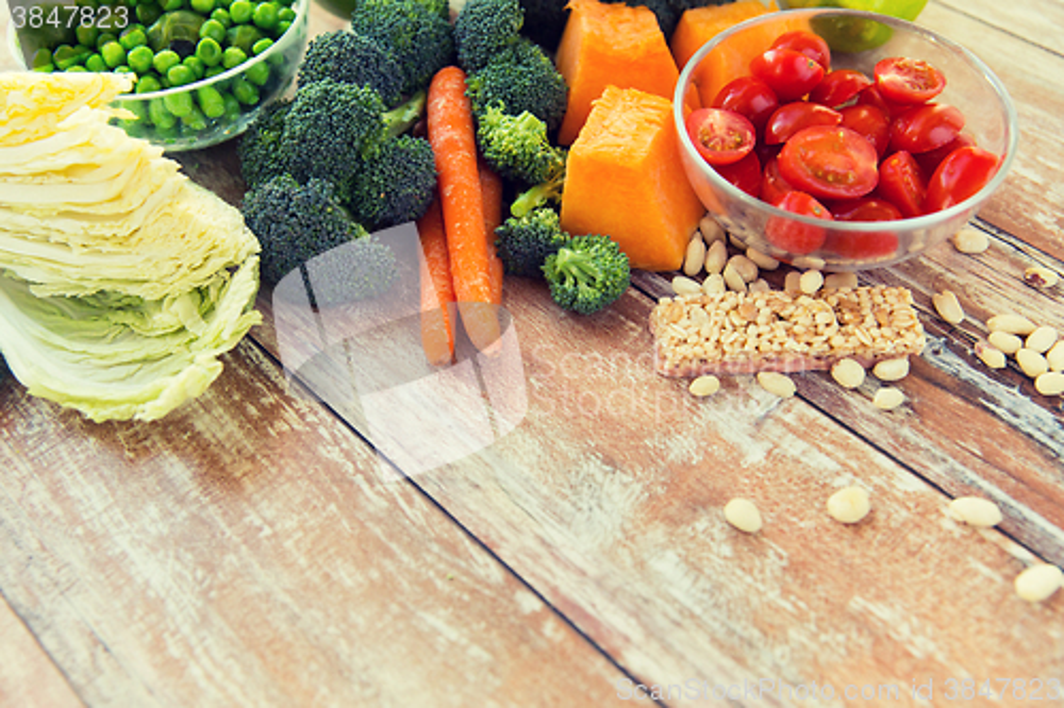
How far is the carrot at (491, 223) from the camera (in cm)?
57.3
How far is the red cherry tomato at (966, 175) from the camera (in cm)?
50.7
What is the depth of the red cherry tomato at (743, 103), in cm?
53.3
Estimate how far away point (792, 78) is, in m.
0.534
